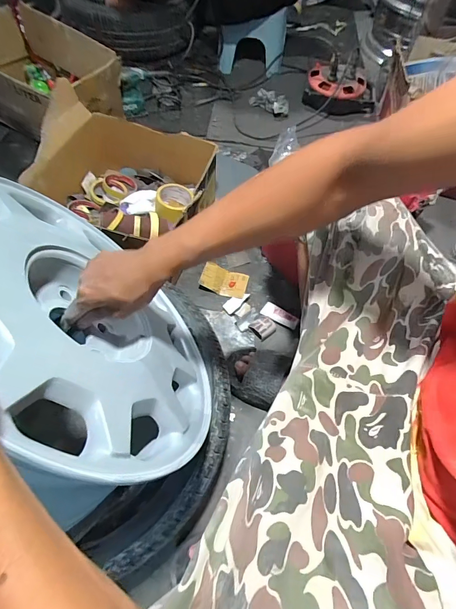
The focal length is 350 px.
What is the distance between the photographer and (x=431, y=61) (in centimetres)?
102.1

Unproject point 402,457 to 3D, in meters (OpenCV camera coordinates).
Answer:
(0.162, 0.141, 0.323)

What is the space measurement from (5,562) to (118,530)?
0.36 metres

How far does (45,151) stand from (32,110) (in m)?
0.27

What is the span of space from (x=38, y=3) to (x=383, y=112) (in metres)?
1.37

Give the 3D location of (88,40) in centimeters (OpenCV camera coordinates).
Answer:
(-39.6, -74.7, 99.1)

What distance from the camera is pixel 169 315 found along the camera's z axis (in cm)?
60.9

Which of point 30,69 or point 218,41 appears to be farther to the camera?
point 218,41

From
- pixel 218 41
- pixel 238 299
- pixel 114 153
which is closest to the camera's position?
pixel 238 299

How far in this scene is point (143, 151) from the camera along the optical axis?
947 mm

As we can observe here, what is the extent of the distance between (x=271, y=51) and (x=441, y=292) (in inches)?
51.43

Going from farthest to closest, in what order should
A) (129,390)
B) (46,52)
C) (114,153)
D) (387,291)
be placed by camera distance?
(46,52) > (114,153) > (387,291) > (129,390)

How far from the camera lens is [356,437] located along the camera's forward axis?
1.172 feet

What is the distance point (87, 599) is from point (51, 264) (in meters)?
0.39

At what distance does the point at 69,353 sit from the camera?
0.35m

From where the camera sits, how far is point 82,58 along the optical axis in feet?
3.45

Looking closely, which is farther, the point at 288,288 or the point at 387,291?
the point at 288,288

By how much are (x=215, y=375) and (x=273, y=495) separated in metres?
0.31

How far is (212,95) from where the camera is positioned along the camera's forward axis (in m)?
1.28

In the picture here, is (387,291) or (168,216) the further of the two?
(168,216)

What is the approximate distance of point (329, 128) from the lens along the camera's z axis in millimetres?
1215

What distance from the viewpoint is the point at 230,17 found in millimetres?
1331

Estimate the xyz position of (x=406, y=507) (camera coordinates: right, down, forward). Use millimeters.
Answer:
(154, 175, 301)
